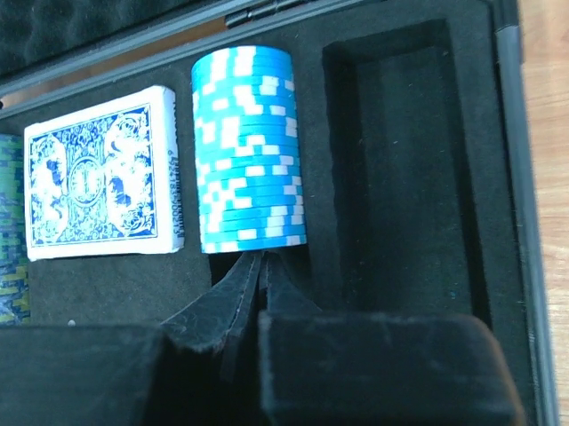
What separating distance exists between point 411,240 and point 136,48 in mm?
139

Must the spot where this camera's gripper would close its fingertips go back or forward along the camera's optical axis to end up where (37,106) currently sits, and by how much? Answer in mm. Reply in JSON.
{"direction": "forward", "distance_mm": 41}

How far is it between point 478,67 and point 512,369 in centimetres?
8.7

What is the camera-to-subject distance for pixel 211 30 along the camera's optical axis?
148 millimetres

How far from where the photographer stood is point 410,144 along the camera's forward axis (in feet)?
0.46

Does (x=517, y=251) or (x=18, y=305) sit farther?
(x=18, y=305)

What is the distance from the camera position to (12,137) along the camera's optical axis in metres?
0.19

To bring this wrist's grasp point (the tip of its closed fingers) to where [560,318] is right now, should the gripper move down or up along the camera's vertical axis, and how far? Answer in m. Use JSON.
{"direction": "down", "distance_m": 0.023}

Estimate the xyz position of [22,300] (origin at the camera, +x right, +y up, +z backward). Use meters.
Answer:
(-0.134, -0.045, -0.191)

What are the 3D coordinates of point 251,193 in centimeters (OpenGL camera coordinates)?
(-1.1, 0.6, -12.2)

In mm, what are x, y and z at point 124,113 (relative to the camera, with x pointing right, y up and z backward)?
(-67, 42, -157)

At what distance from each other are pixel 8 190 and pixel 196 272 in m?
0.12

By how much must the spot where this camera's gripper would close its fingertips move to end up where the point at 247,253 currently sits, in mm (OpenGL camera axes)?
(-4, 3, 16)

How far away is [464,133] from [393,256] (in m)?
0.05

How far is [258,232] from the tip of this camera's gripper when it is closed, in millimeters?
30

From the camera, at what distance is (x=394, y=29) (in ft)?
0.40

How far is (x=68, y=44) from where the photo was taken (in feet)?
0.58

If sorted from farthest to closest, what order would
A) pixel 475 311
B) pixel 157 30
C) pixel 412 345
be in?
pixel 157 30 → pixel 475 311 → pixel 412 345

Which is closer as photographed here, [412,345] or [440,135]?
[412,345]

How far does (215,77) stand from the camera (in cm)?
12.6

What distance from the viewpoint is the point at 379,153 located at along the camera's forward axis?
143 millimetres

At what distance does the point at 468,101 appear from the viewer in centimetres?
11.3

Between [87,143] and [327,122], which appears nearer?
[327,122]

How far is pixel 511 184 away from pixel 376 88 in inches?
2.38

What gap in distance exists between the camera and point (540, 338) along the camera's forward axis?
104 mm

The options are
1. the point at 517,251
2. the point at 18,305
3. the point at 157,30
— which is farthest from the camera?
the point at 18,305

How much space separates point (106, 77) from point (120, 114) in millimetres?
26
